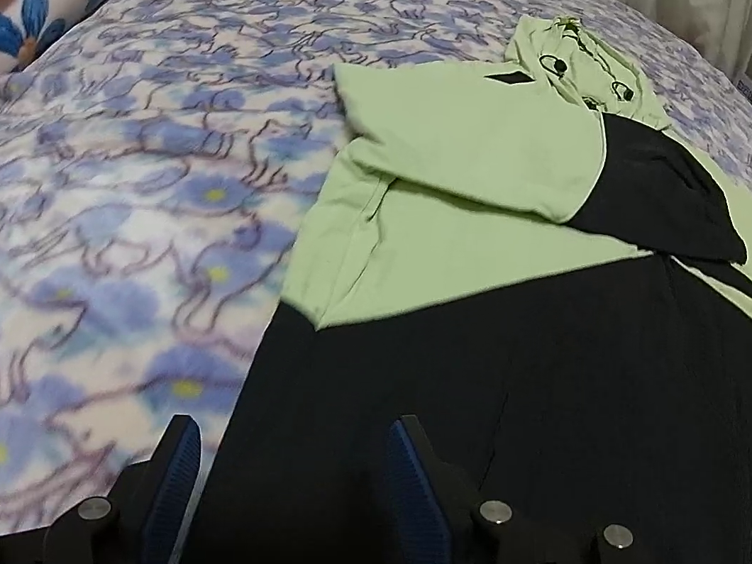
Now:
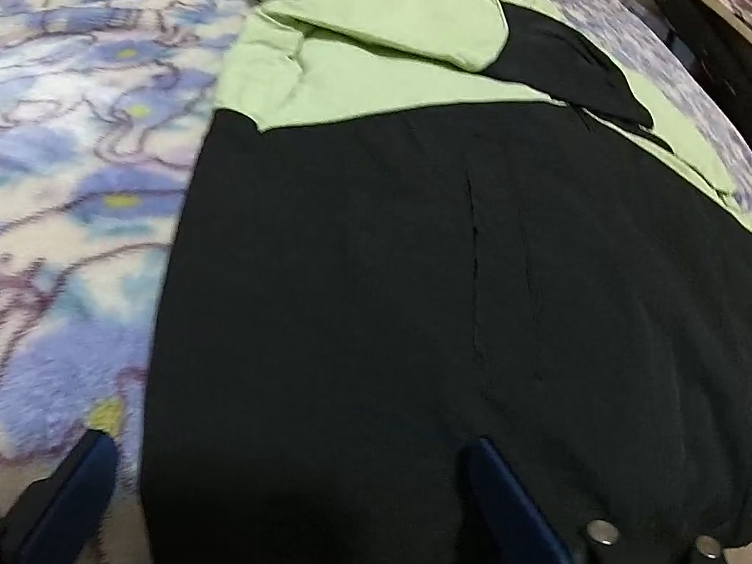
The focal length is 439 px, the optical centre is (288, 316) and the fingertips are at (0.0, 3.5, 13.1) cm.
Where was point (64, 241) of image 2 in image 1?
[134, 427]
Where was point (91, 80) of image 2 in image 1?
[179, 224]
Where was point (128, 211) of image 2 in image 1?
[190, 401]
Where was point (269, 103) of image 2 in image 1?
[333, 292]
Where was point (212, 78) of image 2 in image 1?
[291, 239]
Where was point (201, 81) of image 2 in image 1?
[281, 241]
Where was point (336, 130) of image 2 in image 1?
[393, 325]
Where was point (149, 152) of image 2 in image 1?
[219, 330]
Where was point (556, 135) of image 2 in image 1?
[630, 301]
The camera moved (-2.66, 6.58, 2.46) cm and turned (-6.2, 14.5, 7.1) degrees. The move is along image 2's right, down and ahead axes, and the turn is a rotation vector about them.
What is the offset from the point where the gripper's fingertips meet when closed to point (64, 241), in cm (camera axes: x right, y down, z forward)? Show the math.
Match in image 1: (134, 427)
Lens distortion: too large to triangulate
Depth by eye ≈ 13.6 cm
Right of the camera ≈ -7.8 cm
Down from the camera ≈ -2.6 cm
From the fingertips = (right, down, depth) - fingertips = (-7.8, -2.6, 13.6) - (0.0, 3.5, 13.1) = (-7.8, -6.1, 0.5) cm
Would closing now pinch that exact spot? no
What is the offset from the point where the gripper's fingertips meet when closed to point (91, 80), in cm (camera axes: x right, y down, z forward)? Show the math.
Match in image 1: (179, 224)
Lens distortion: too large to triangulate
Depth by eye ≈ 21.0 cm
Right of the camera ≈ -11.5 cm
Down from the camera ≈ -13.8 cm
From the fingertips = (right, down, depth) - fingertips = (-11.5, -13.8, 21.0) - (0.0, 3.5, 13.1) = (-11.5, -17.3, 7.9) cm
Would closing now pinch that exact spot? no
